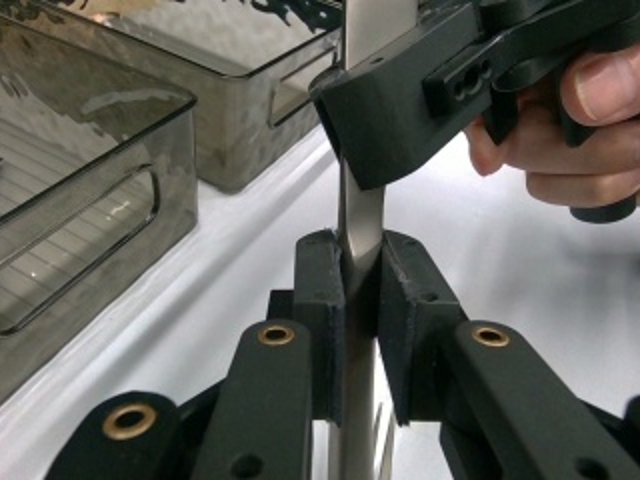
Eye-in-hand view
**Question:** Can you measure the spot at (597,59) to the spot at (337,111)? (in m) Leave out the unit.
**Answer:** 0.07

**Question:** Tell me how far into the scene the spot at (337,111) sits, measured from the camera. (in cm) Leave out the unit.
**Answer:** 9

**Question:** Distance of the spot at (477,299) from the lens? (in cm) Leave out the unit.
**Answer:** 24

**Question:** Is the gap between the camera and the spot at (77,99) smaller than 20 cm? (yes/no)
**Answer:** No.

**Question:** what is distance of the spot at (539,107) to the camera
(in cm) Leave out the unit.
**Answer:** 15

